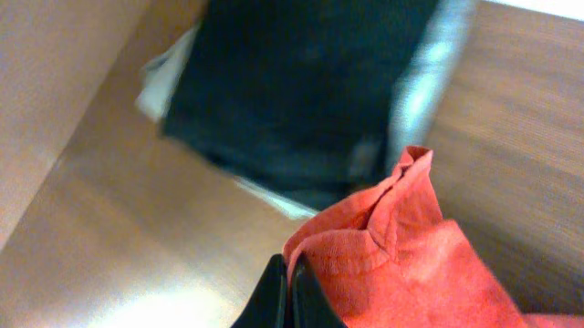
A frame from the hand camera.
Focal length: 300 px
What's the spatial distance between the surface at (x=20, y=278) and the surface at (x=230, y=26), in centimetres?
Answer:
47.7 cm
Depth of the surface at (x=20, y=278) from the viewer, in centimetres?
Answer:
43.6 cm
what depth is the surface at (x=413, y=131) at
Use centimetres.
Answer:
29.2 cm
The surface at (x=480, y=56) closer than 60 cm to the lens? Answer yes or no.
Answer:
Yes
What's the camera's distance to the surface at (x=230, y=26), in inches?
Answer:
13.6 in
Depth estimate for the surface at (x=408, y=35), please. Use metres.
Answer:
0.287 m
